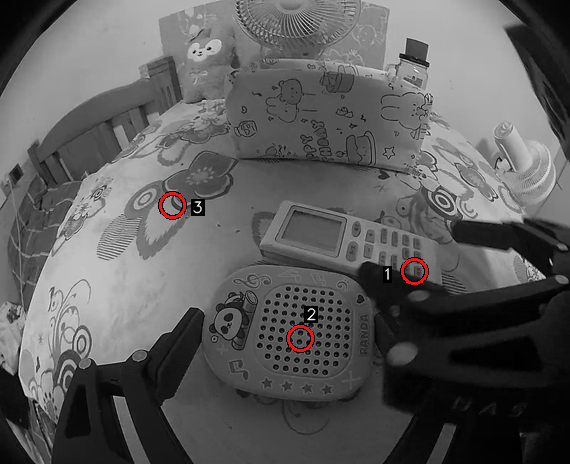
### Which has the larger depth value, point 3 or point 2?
point 3

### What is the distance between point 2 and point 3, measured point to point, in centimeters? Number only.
16.7

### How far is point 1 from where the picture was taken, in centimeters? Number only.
11.9

